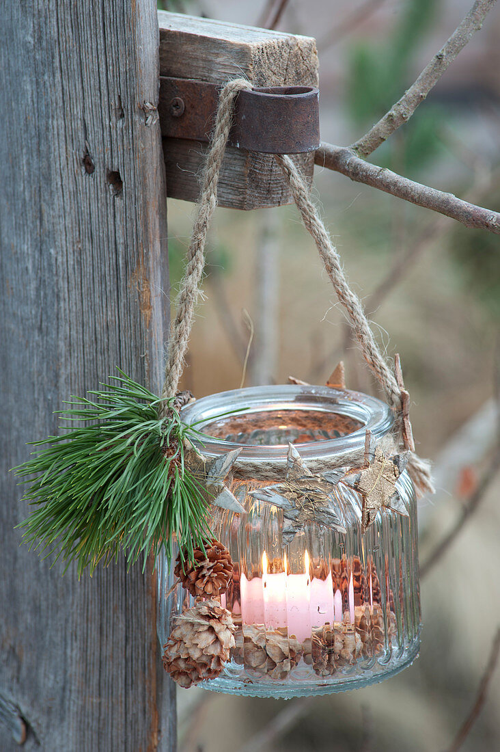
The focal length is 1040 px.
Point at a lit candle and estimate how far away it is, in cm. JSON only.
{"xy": [298, 603], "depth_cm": 43.6}
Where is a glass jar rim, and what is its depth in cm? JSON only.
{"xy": [289, 400], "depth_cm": 50.5}
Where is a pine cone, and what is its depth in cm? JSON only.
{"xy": [199, 644], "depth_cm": 41.9}
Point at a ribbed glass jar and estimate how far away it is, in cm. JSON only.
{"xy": [322, 568], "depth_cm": 43.8}
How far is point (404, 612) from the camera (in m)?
0.46
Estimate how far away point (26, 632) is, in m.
0.55
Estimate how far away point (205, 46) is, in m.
0.47
